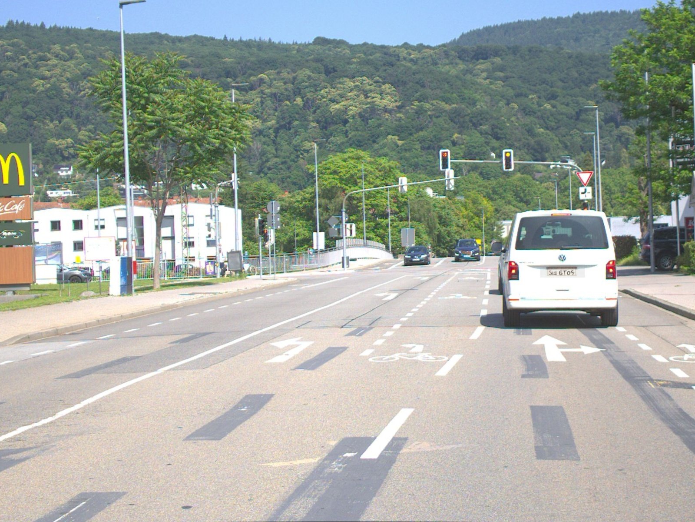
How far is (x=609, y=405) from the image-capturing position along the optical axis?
1324 centimetres

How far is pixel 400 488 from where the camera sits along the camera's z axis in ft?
29.1

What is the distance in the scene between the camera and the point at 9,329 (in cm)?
2697

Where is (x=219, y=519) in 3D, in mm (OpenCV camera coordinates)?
(-697, 1394, 8088)

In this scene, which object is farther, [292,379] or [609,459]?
[292,379]

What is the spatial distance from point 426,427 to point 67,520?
13.9 ft

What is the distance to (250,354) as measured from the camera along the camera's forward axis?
19343 millimetres

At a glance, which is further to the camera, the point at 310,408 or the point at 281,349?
the point at 281,349

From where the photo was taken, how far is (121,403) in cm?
1406

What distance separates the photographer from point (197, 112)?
53.1m

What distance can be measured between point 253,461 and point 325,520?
2.23 meters

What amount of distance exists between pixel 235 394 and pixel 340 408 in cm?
165

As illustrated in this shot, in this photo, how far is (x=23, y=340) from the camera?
25.5 metres

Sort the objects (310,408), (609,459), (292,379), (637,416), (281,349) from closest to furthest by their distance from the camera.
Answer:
(609,459), (637,416), (310,408), (292,379), (281,349)

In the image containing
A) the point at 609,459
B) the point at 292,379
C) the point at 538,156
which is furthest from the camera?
the point at 538,156

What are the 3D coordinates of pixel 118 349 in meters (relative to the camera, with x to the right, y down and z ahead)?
(-3.36, 1.29, 21.79)

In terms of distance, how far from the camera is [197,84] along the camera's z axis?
5392 centimetres

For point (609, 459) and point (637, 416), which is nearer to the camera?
point (609, 459)

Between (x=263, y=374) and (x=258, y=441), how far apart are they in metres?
5.55

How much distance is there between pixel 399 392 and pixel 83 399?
3149mm

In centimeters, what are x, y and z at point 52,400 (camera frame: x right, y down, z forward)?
(-294, 138, 1481)

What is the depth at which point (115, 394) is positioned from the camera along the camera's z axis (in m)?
15.0

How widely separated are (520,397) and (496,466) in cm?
411
